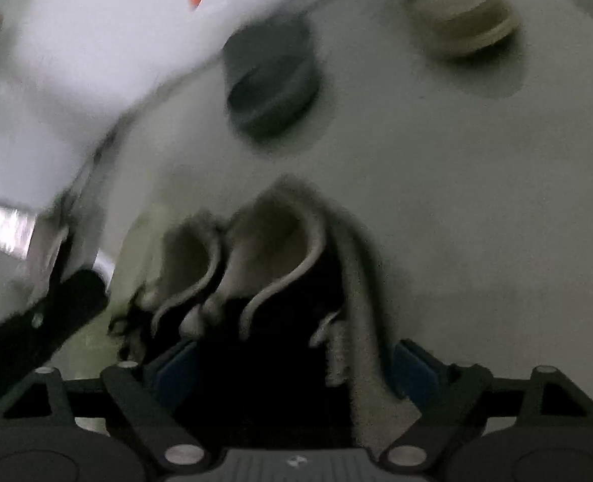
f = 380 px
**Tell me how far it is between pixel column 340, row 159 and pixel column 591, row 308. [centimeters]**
22cm

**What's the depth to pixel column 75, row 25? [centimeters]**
58cm

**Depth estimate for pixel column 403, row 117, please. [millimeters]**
278mm

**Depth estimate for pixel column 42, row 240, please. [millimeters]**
715mm

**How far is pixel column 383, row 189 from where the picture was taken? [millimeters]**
262mm

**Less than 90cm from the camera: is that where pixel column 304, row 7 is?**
yes

